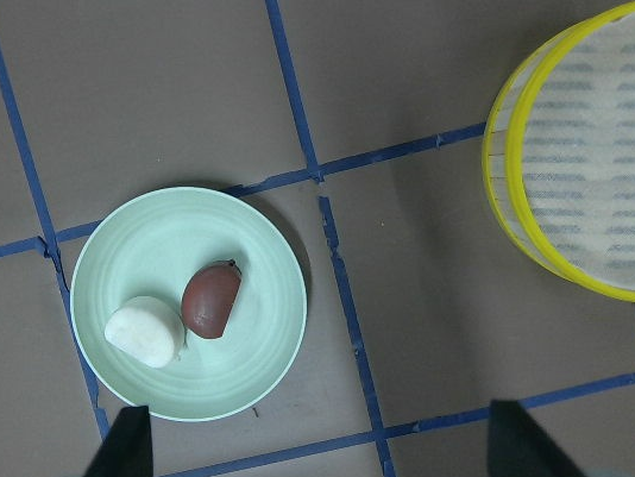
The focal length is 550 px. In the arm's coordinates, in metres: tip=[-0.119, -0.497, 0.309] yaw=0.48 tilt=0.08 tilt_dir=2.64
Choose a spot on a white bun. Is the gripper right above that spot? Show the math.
White bun: at (146, 332)
Going straight down, the gripper lands at: (308, 269)
Gap right in the image: about -0.134 m
Gap up in the image: about -0.045 m
Image right, in the arm's axes = (cos(yaw), sin(yaw)) = (cos(0.48), sin(0.48)) = (0.887, 0.462)
Image up, in the arm's axes = (-sin(yaw), cos(yaw)) = (-0.462, 0.887)
Move = gap right * image right + gap up * image up = -0.134 * (0.887, 0.462) + (-0.045) * (-0.462, 0.887) = (-0.098, -0.102) m
Goal = tip + move = (-0.119, -0.497) + (-0.098, -0.102) = (-0.217, -0.599) m
Distance to move = sqrt((-0.098)^2 + (-0.102)^2) = 0.141 m
Lined up (within 0.02 m)? 0.141 >= 0.02, so no
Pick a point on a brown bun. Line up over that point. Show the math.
Brown bun: at (212, 299)
Going straight down, the gripper lands at: (308, 269)
Gap right in the image: about -0.078 m
Gap up in the image: about -0.017 m
Image right, in the arm's axes = (cos(yaw), sin(yaw)) = (cos(0.48), sin(0.48)) = (0.887, 0.462)
Image up, in the arm's axes = (-sin(yaw), cos(yaw)) = (-0.462, 0.887)
Move = gap right * image right + gap up * image up = -0.078 * (0.887, 0.462) + (-0.017) * (-0.462, 0.887) = (-0.061, -0.051) m
Goal = tip + move = (-0.119, -0.497) + (-0.061, -0.051) = (-0.180, -0.548) m
Distance to move = sqrt((-0.061)^2 + (-0.051)^2) = 0.080 m
Lined up already (within 0.02 m)? 0.080 >= 0.02, so no
